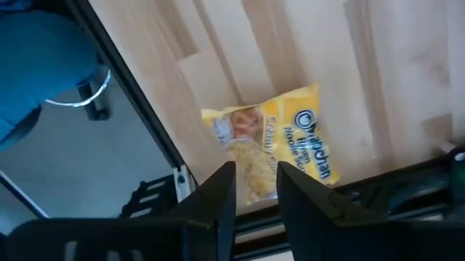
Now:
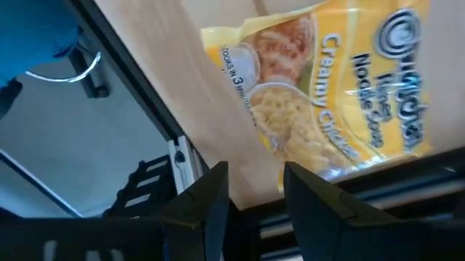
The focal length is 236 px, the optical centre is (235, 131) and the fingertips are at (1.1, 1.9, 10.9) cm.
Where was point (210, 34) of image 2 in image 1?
[205, 112]
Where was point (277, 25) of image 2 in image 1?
[243, 109]
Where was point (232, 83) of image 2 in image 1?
[217, 138]
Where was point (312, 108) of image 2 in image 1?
[263, 153]
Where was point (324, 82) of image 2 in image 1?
[270, 139]
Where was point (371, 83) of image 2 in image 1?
[295, 141]
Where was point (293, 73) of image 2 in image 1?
[252, 134]
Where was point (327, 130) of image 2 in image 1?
[273, 167]
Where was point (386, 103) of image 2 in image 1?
[306, 152]
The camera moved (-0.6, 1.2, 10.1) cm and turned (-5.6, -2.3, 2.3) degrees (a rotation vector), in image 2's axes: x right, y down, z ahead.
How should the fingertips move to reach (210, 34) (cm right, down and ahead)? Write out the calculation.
Match in image 1: (205, 112)
Lens distortion: small
Corrected for the turn = (205, 112) rotated by (5.6, 2.3, -2.3) degrees = (213, 90)
Disparity in y = 90 - 34 = 56 px
Pixels from centre = 90 - 131 = -41 px
Depth = (focal length · move down - pixels from centre · move ahead) / disparity = (236 · 1.2 - (-41) · 10.1) / 56 = (283.2 - (-414.1)) / 56 = 697.3 / 56 = 12.5 cm
Right of the camera = (x - centre x) · depth / focal length = (210 - 235) · 12.5 / 236 = -1.3 cm
Down from the camera = (y - centre y) · depth / focal length = (34 - 131) · 12.5 / 236 = -5.1 cm
Offset = (right, down, depth) - fingertips = (-1.3, -5.1, 12.5) - (1.1, 1.9, 10.9) = (-2.4, -7.0, 1.6) cm
Is that point where the fingertips would close? no
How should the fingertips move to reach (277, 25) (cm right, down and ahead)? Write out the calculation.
Match in image 1: (243, 109)
Lens distortion: small
Corrected for the turn = (243, 109) rotated by (5.6, 2.3, -2.3) degrees = (251, 85)
Disparity in y = 85 - 25 = 60 px
Pixels from centre = 85 - 131 = -46 px
Depth = (focal length · move down - pixels from centre · move ahead) / disparity = (236 · 1.2 - (-46) · 10.1) / 60 = (283.2 - (-464.6)) / 60 = 747.8 / 60 = 12.5 cm
Right of the camera = (x - centre x) · depth / focal length = (277 - 235) · 12.5 / 236 = 2.2 cm
Down from the camera = (y - centre y) · depth / focal length = (25 - 131) · 12.5 / 236 = -5.6 cm
Offset = (right, down, depth) - fingertips = (2.2, -5.6, 12.5) - (1.1, 1.9, 10.9) = (1.1, -7.5, 1.6) cm
Is that point where the fingertips would close? no
